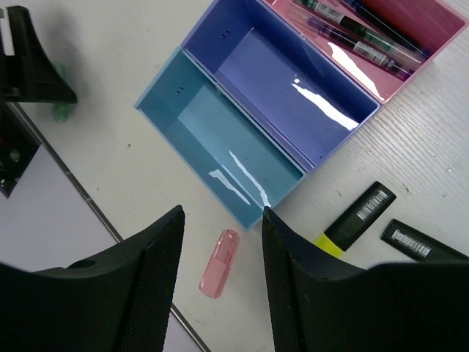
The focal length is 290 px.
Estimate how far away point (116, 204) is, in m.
0.392
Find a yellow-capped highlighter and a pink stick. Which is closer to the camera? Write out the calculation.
Yellow-capped highlighter: at (355, 215), depth ≈ 27.7 cm
Pink stick: at (218, 262), depth ≈ 33.5 cm
Depths: 27.7 < 33.5
Closer: yellow-capped highlighter
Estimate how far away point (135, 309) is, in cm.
7.6
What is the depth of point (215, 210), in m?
0.342
